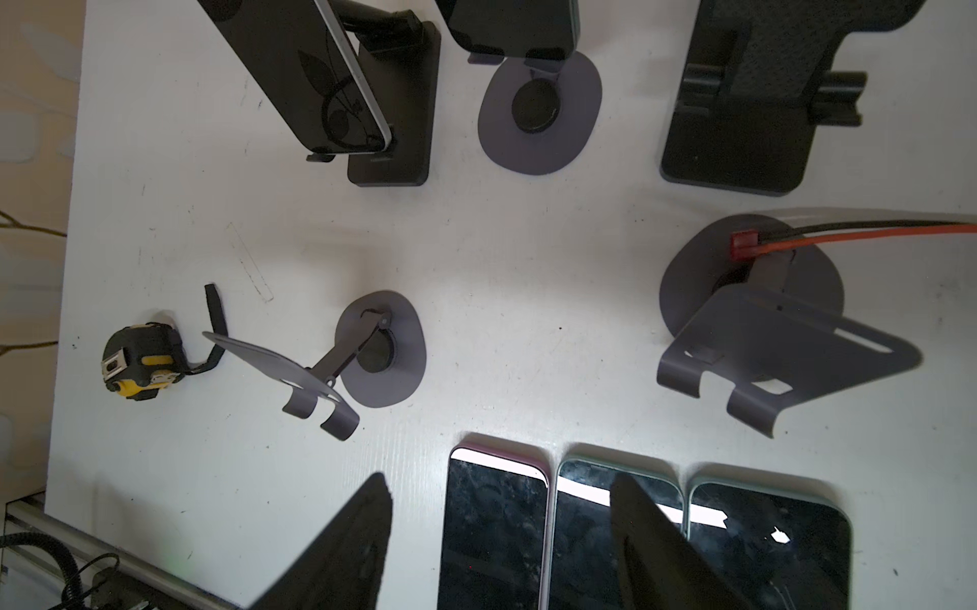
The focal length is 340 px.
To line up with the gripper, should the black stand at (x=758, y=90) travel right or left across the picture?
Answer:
Left.
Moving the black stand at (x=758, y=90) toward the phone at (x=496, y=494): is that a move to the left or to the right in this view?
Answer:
Left.
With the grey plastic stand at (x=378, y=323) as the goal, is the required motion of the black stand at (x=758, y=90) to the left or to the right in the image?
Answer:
Left.
